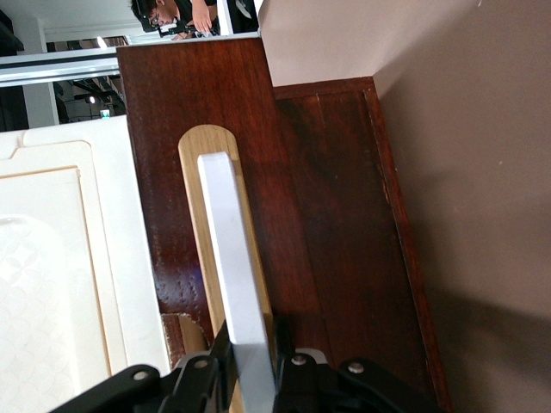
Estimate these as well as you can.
Query: camera distance: the close-up white bar handle near column 234, row 301 less than the spot at pixel column 123, row 231? (yes/no)
Result: Yes.
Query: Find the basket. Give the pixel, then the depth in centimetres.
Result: I can't spot any basket.
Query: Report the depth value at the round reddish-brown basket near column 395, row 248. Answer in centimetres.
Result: The camera can't see the round reddish-brown basket from here.
